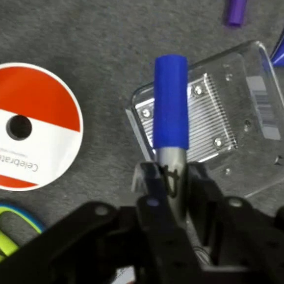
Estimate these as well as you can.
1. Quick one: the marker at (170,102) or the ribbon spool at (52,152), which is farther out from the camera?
Probably the ribbon spool.
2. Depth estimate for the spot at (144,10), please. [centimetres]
30.8 cm or so.
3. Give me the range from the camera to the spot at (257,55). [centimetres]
Its depth is about 25.3 cm.
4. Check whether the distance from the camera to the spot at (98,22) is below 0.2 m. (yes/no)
no
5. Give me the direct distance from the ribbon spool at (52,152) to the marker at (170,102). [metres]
About 0.135 m apart.
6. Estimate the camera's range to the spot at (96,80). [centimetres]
It's 30.5 cm away.
